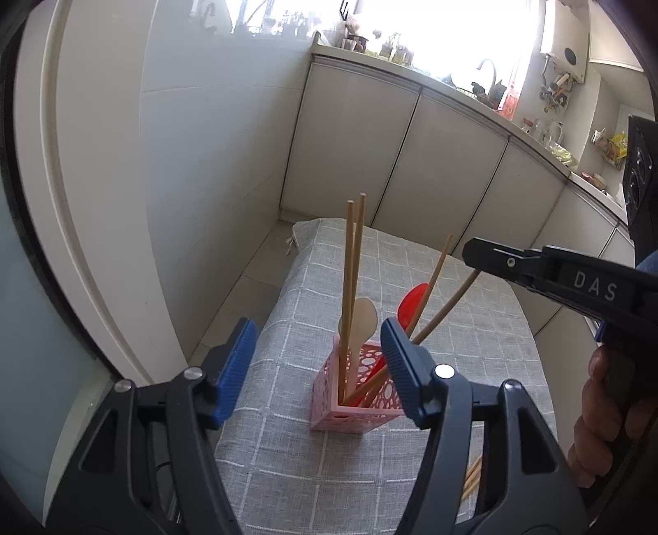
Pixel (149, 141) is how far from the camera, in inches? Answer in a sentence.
Its depth is about 8.9 in.
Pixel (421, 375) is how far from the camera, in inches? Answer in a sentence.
Its depth is about 2.8 in.
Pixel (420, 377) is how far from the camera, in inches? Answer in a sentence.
Its depth is about 2.8 in.
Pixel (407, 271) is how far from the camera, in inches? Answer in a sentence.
Its depth is about 20.1 in.
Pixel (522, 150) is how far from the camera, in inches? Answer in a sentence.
Its depth is about 27.3 in.
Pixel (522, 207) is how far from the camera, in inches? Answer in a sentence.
Its depth is about 32.7 in.
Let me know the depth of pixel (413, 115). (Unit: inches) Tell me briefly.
Approximately 29.1 in.
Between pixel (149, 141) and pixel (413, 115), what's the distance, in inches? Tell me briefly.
roughly 32.7 in
